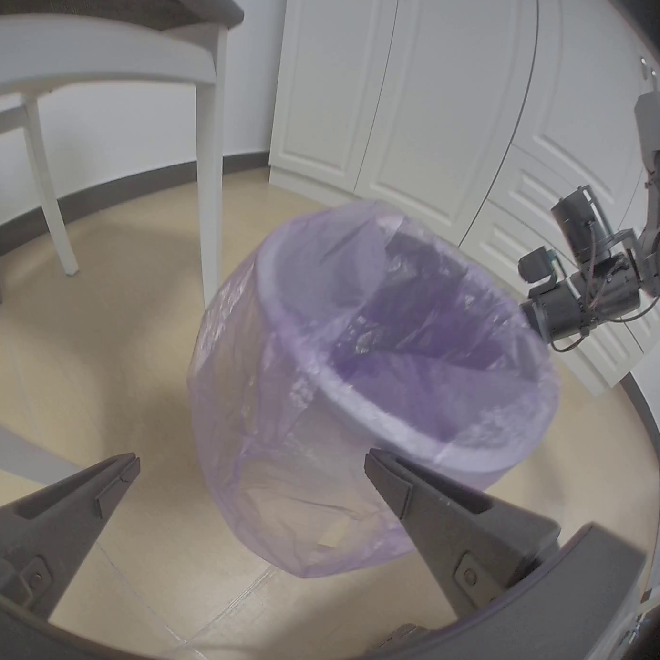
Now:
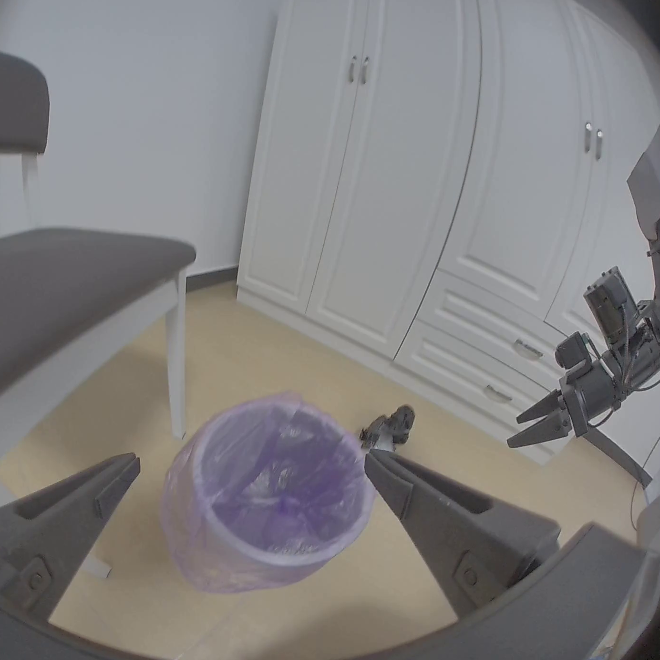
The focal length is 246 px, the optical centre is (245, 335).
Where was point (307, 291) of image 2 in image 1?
[357, 164]
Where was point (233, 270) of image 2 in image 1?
[264, 154]
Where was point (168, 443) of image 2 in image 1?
[199, 319]
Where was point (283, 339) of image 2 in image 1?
hidden
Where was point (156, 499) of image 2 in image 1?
[185, 387]
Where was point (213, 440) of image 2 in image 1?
[286, 243]
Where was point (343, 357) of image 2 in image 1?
hidden
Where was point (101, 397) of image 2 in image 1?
[114, 276]
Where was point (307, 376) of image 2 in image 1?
hidden
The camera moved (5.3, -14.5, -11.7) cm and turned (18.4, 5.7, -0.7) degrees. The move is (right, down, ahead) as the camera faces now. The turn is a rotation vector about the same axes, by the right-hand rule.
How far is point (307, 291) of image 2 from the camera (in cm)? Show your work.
Same point in image 1: (357, 164)
Lens distortion: too large to triangulate
Depth ≈ 98.9 cm
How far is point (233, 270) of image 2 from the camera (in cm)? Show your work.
Same point in image 1: (264, 154)
Lens distortion: too large to triangulate
Depth ≈ 146.9 cm
